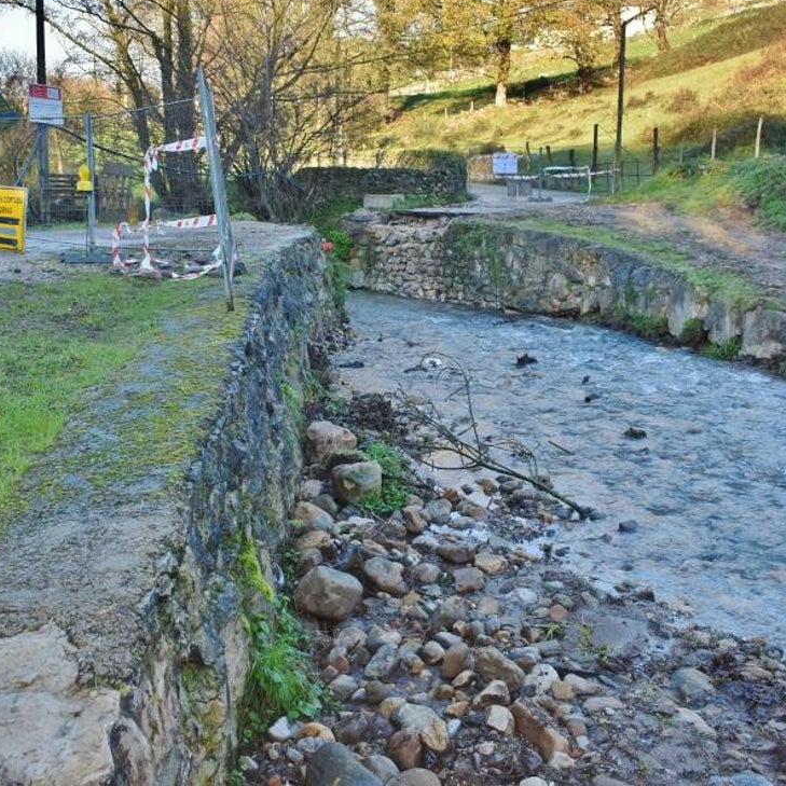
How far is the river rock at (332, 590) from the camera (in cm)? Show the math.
Endpoints: (296, 584), (359, 604)
Real size ≈ 34.5 cm
Size in the image = sqrt((359 - 296)^2 + (604 - 584)^2) = 66 px
Focal length ≈ 910 px
Distance = focal length * real size / size in the image = 910 * 34.5 / 66 = 475.7 cm
